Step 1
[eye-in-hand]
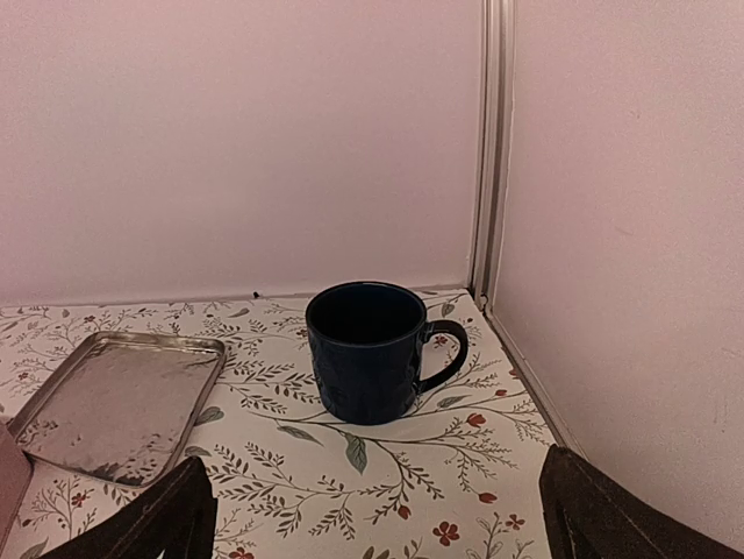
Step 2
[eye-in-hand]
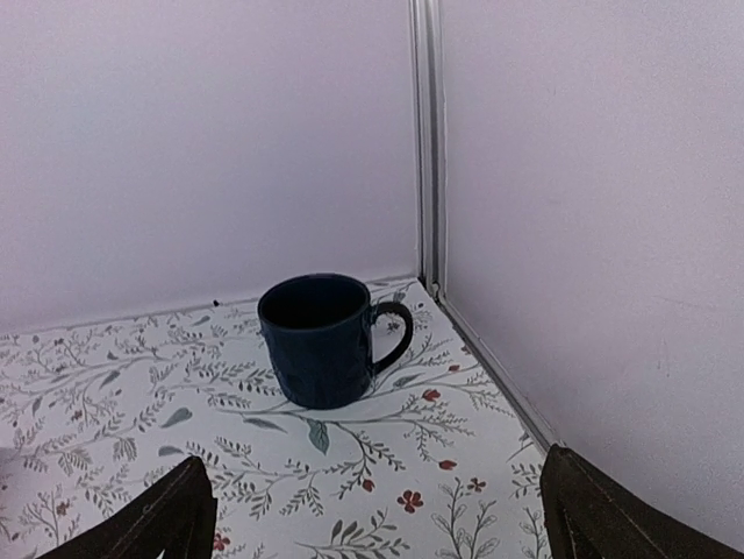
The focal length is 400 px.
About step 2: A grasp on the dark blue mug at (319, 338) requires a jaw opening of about 11.4 cm.
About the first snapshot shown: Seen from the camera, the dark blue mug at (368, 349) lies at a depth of 25.2 cm.
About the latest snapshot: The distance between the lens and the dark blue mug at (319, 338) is 27.2 cm.
